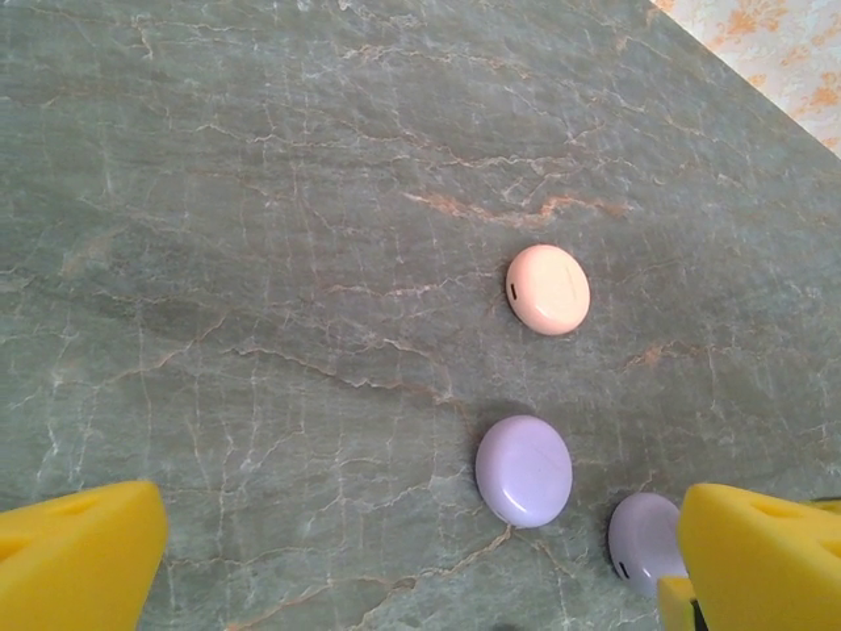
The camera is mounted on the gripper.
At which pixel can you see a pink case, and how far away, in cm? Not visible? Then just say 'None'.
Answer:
column 548, row 291, 26.6 centimeters
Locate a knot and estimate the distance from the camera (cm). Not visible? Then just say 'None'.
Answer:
None
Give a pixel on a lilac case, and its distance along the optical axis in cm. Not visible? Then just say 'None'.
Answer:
column 524, row 471, 22.8 centimeters
